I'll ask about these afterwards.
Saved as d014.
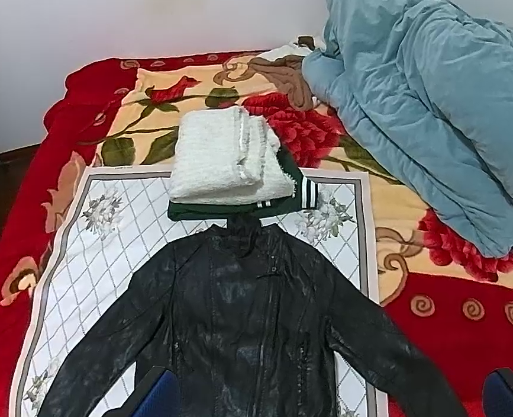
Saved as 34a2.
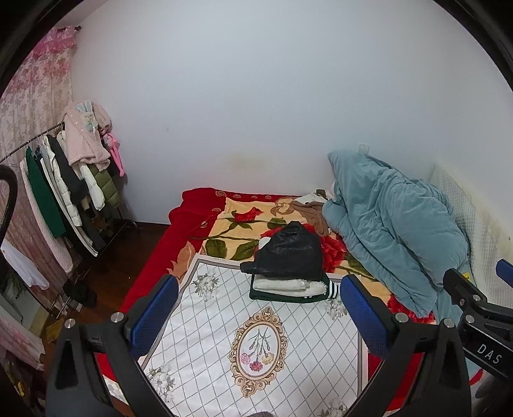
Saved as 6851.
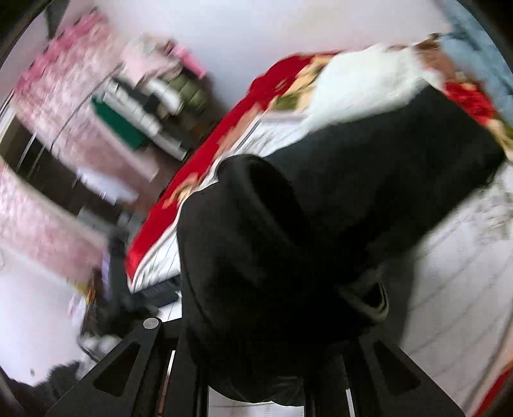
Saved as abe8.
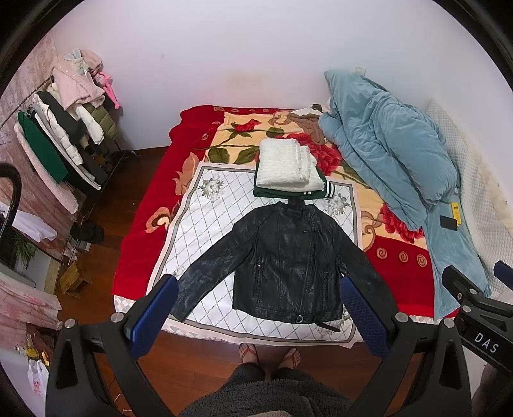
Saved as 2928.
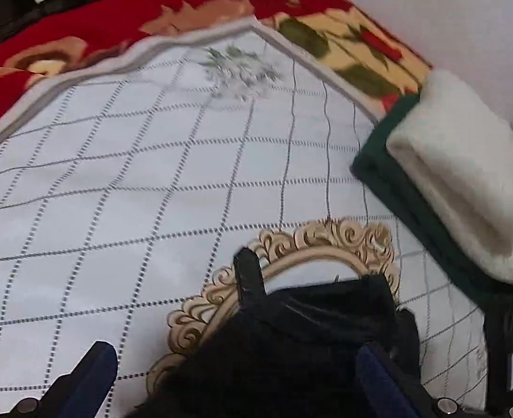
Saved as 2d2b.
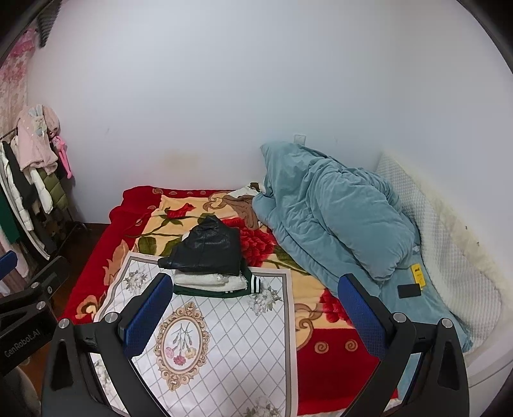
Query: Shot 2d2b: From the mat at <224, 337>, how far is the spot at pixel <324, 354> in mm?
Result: 397 mm
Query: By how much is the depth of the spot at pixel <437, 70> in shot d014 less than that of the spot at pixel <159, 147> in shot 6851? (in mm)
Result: 568 mm
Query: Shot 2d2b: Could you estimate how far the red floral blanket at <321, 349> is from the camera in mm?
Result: 610 mm
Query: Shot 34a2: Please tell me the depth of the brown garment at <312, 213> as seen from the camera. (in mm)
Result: 1239 mm
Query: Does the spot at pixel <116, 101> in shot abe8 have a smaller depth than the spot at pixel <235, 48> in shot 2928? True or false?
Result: false
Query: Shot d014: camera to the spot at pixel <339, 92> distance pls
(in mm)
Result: 1087 mm
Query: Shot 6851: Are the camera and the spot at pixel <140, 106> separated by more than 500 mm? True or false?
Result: true
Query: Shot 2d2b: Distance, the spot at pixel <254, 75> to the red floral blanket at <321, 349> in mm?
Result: 1445 mm
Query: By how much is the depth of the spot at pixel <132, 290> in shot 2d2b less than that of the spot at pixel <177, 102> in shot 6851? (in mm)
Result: 401 mm
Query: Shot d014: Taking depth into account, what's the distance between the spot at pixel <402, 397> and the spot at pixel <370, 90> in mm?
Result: 836 mm
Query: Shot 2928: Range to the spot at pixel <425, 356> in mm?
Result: 259 mm
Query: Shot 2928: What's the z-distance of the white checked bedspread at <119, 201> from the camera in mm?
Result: 231 mm
